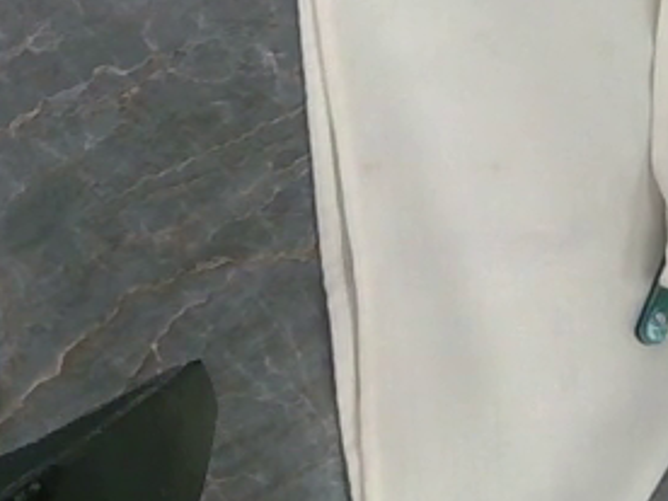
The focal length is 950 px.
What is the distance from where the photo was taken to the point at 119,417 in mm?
121

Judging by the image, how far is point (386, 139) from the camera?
399mm

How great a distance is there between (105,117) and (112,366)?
9.3 cm

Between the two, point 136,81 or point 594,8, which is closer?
point 136,81

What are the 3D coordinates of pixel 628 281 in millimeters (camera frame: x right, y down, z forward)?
(133, 14, 417)

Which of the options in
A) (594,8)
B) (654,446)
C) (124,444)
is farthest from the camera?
(594,8)

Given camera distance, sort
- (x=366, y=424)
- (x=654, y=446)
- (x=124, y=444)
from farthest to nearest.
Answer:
(x=654, y=446) → (x=366, y=424) → (x=124, y=444)

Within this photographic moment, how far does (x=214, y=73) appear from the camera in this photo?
1.270ft

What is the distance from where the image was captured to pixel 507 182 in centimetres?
41.0

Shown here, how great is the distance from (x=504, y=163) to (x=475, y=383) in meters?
0.097

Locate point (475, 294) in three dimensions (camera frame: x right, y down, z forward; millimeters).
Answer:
(60, 18, 398)

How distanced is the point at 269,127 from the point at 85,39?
75mm

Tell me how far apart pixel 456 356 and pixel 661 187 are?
0.428 feet

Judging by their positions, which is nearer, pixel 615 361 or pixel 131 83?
pixel 131 83

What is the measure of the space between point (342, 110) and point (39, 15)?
11.8cm

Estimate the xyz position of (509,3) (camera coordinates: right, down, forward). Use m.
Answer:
(0.080, -0.112, 0.425)

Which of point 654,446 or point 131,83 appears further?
point 654,446

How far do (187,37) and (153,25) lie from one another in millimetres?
13

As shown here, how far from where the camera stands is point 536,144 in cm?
41.7

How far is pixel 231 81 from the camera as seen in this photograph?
0.388 meters

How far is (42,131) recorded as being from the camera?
0.367 metres

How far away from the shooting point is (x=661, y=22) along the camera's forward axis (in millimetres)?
443

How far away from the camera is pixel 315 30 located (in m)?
0.399
